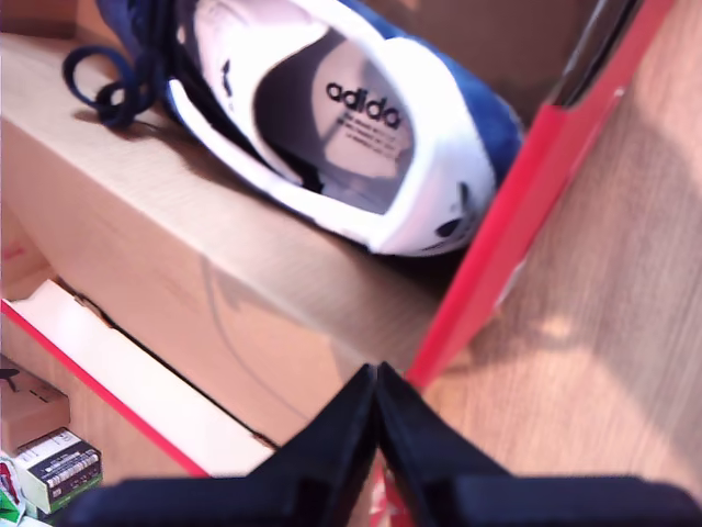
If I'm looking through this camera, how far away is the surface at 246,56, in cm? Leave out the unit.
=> 17.4
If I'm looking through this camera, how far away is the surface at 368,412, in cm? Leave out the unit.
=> 10.7
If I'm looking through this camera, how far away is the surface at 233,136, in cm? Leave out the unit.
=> 19.4
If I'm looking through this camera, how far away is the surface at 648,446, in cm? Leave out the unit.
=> 22.1
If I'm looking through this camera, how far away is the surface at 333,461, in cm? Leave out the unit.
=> 8.4
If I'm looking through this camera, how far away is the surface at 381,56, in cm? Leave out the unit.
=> 14.2
